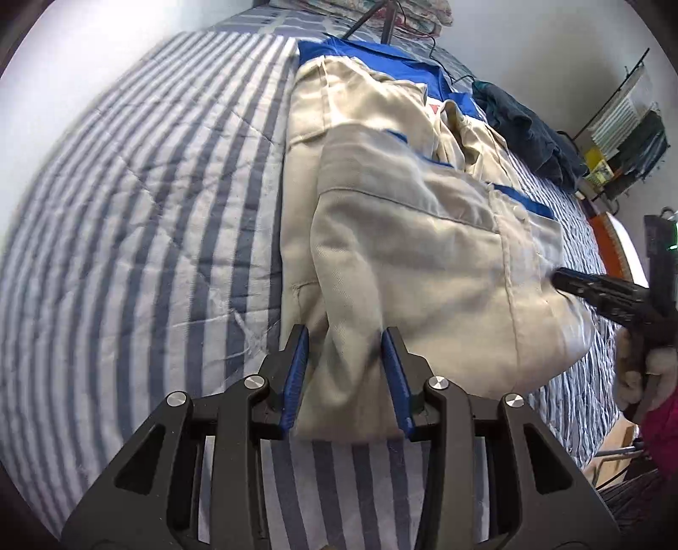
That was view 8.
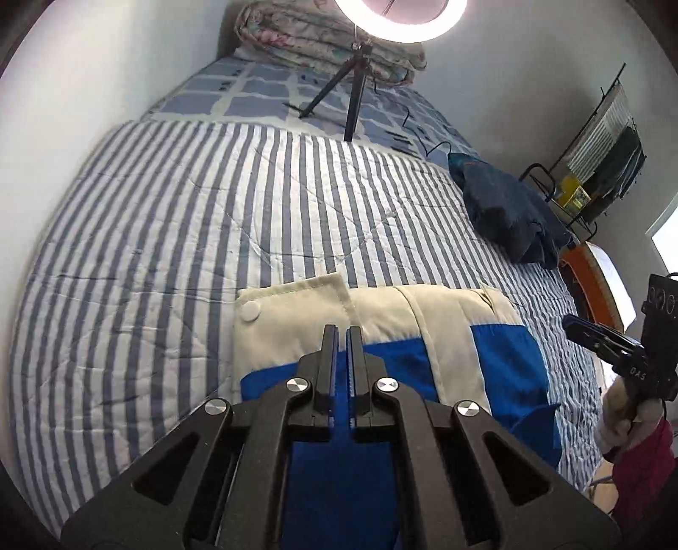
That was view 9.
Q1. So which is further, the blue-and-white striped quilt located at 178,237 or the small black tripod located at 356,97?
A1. The small black tripod.

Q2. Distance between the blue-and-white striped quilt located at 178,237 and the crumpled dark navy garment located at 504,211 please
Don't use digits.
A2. Forty-nine centimetres.

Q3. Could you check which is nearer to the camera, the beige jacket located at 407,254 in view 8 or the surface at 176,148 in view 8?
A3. The beige jacket located at 407,254 in view 8.

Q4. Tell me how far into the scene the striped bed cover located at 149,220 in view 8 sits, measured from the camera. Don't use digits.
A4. Thirteen centimetres.

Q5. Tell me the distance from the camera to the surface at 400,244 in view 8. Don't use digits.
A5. Thirteen centimetres.

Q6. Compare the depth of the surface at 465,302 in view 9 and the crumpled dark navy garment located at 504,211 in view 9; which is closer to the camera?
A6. The surface at 465,302 in view 9.

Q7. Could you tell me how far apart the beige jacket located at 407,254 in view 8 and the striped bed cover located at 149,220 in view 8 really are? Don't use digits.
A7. Sixteen centimetres.

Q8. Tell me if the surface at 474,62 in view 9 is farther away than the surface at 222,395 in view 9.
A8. Yep.

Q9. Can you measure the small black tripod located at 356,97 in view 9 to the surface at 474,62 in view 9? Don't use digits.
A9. One hundred forty-six centimetres.

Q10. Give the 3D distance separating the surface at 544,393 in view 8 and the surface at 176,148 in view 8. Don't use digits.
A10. Thirty-eight centimetres.

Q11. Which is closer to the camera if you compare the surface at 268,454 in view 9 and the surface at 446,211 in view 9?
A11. The surface at 268,454 in view 9.

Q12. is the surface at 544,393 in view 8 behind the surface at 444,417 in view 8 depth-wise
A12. Yep.

